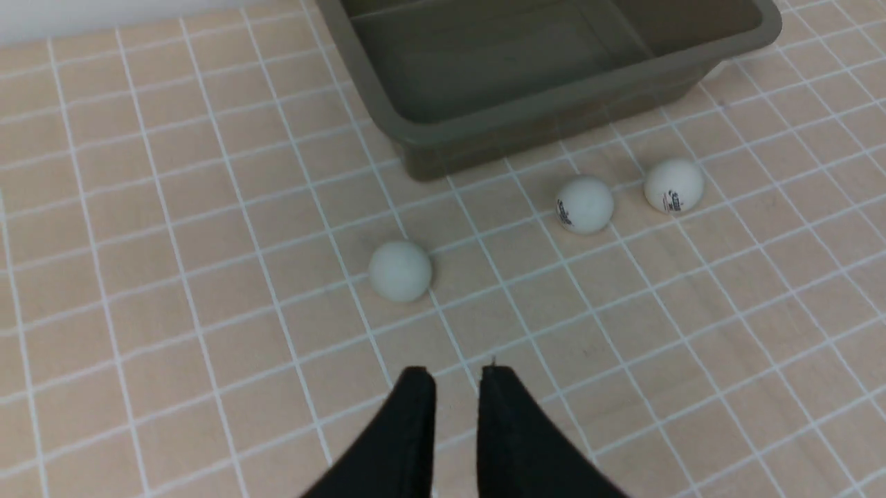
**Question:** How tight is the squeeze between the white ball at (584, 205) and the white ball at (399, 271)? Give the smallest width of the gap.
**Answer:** 9.9 centimeters

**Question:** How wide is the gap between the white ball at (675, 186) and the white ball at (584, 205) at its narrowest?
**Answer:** 3.8 centimeters

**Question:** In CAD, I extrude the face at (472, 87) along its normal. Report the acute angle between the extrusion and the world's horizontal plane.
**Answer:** 90 degrees

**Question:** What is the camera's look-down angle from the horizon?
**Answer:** 61 degrees

